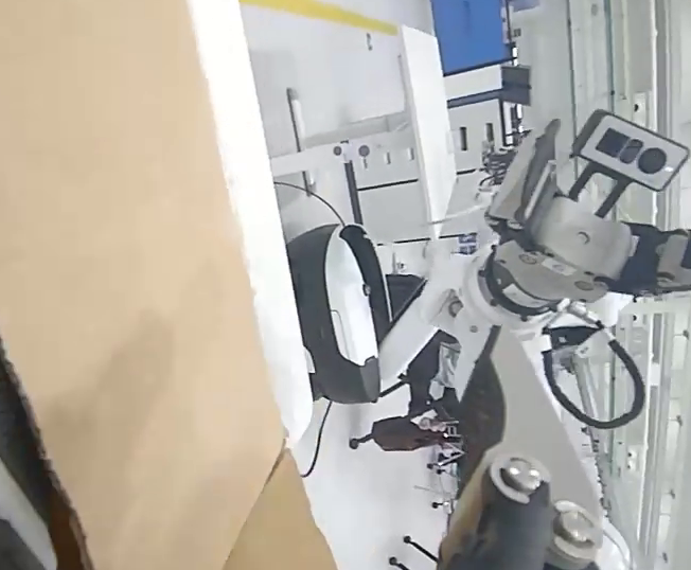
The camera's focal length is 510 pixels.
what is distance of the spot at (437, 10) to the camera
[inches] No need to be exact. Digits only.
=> 267
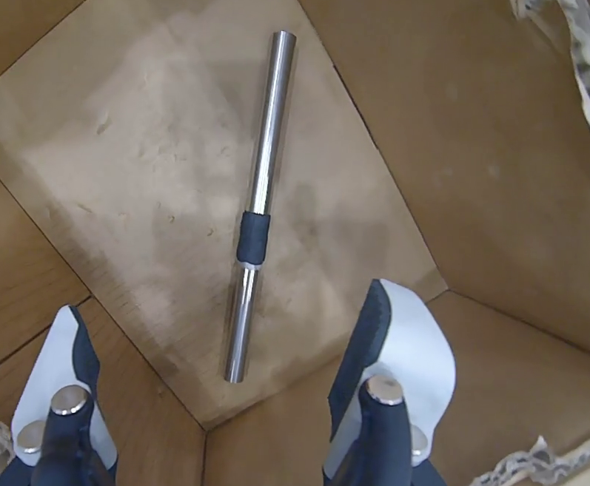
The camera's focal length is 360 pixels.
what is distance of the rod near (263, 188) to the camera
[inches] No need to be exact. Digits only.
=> 9
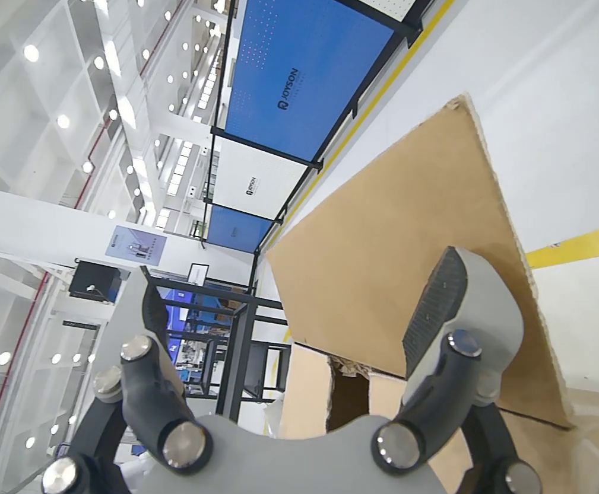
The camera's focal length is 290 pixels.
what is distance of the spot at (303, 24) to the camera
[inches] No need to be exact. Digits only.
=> 68
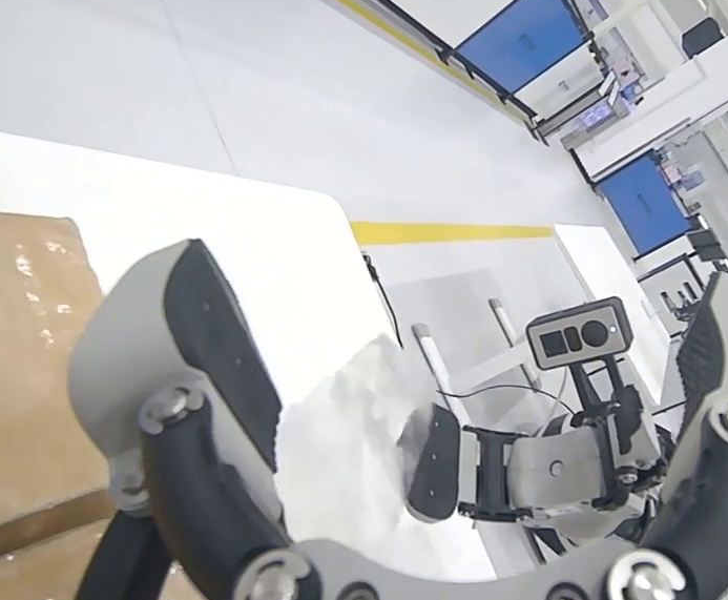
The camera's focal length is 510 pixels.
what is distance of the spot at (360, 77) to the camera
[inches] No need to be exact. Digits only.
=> 99
